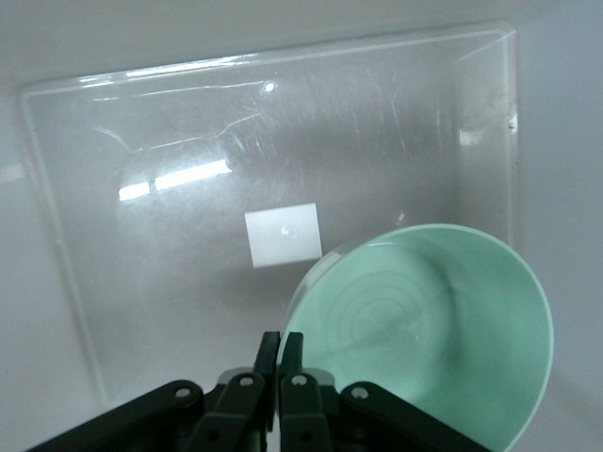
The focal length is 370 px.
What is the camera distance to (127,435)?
93mm

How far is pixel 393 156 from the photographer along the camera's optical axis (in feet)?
0.74

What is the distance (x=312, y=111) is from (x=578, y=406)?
0.28 m

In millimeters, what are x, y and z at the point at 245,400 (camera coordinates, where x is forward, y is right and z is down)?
(107, -17, 50)

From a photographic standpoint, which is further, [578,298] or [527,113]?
[578,298]

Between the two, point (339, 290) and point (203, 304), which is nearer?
point (339, 290)

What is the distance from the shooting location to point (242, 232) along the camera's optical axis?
0.761ft

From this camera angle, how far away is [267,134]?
221 millimetres

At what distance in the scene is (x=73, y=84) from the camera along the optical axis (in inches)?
8.24

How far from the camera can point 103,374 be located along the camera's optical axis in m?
0.25

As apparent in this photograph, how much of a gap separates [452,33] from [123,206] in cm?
22.4

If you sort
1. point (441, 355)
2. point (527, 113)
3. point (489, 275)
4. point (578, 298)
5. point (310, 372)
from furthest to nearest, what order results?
point (578, 298)
point (527, 113)
point (441, 355)
point (489, 275)
point (310, 372)

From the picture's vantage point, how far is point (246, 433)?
0.09 meters

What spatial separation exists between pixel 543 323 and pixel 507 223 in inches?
3.76

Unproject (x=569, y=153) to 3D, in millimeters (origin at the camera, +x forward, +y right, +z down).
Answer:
(229, 168, -48)

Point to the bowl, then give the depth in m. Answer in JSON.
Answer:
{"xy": [423, 330], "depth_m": 0.197}

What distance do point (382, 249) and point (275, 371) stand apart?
0.09 meters

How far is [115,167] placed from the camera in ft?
0.72
